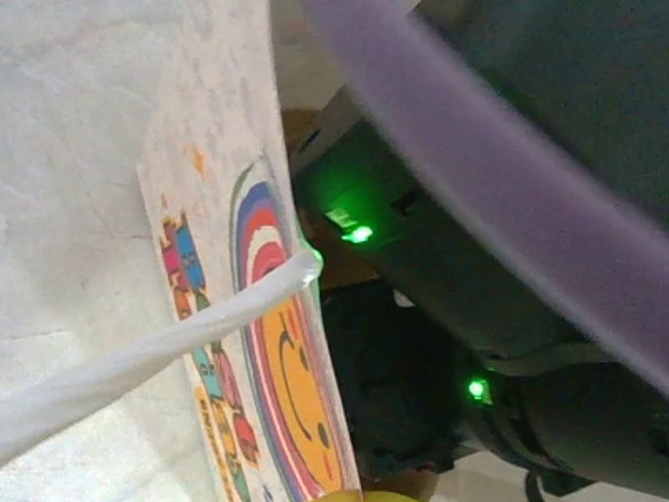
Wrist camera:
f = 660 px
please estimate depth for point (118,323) 13.0 in.
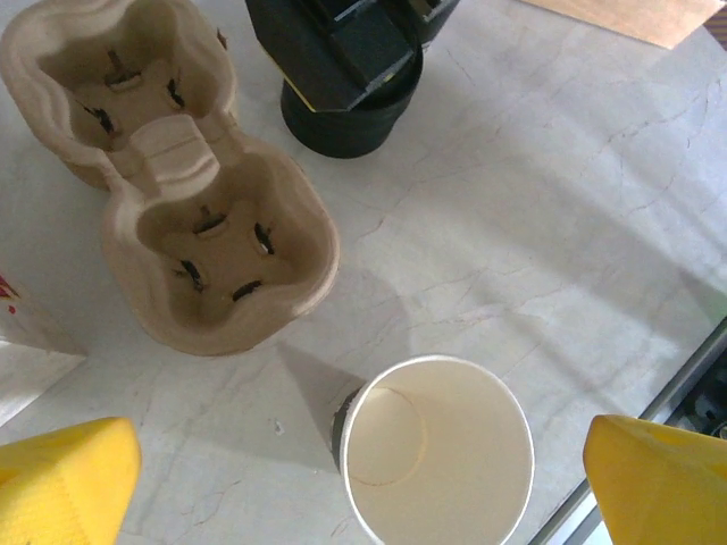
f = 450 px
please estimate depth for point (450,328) 12.7 in.
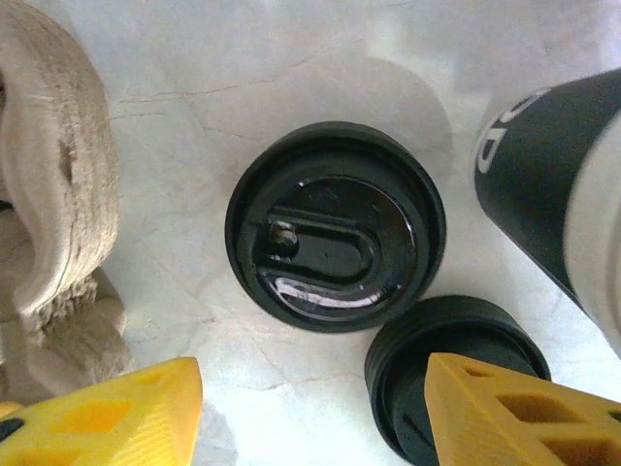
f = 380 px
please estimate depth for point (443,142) 6.9 in.
